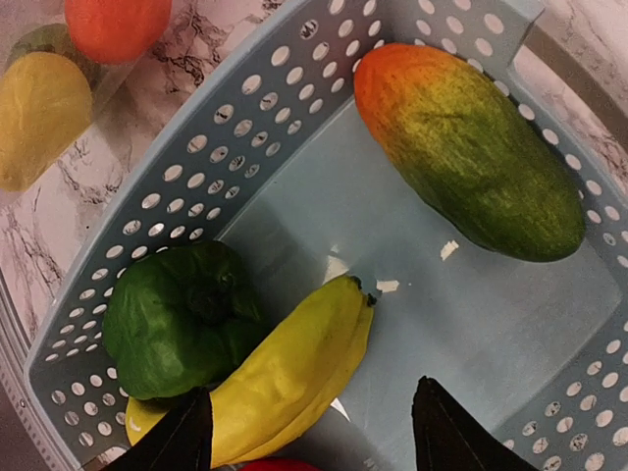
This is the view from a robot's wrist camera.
Query: At which pixel can you see the banana, and how far away, in inches?
Result: (285, 378), 5 in
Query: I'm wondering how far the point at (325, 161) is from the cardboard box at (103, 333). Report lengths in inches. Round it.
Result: Not found.
Query: For the green pepper and the point at (342, 271), whose distance to the camera is larger?
Result: point at (342, 271)
